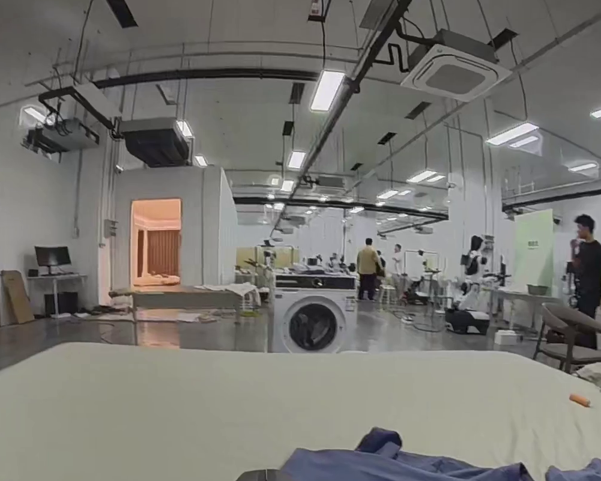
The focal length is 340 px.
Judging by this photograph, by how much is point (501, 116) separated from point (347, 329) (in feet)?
28.09

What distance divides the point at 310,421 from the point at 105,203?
708.9cm

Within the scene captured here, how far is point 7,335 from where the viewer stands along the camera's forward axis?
3.31 m

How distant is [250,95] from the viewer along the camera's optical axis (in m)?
8.34

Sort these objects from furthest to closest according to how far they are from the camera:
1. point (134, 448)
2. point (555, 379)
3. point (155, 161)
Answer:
point (155, 161) > point (555, 379) > point (134, 448)

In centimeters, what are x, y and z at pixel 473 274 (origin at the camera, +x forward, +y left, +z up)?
(507.4, -278.6, -42.1)

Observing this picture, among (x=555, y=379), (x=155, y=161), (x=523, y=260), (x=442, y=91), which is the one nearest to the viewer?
(x=555, y=379)

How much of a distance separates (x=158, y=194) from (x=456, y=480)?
297.21 inches

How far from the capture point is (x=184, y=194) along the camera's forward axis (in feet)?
23.44

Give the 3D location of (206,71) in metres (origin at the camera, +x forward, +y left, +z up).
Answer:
(4.656, 1.290, 2.583)

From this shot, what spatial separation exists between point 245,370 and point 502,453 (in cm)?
74.5

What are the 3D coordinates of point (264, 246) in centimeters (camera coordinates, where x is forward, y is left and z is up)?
(805.6, 84.6, -13.4)

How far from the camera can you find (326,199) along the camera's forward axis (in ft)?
30.30

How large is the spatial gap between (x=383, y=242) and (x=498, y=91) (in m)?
5.05

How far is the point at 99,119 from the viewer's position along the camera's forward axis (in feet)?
17.25

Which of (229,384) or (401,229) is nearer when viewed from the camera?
(229,384)

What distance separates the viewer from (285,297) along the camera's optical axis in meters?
2.34

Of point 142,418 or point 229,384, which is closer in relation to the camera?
point 142,418

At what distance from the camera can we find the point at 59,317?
4.86 m

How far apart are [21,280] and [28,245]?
2.302 feet

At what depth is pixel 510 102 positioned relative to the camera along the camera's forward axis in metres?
7.30

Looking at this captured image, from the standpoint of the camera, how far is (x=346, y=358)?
1174 millimetres

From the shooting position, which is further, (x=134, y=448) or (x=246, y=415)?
(x=246, y=415)
